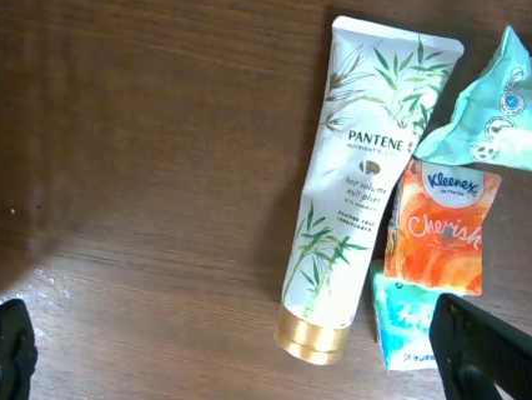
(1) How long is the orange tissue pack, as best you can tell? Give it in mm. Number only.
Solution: 72
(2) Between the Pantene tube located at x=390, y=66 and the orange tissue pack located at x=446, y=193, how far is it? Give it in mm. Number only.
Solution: 81
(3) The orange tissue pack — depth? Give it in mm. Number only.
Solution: 239
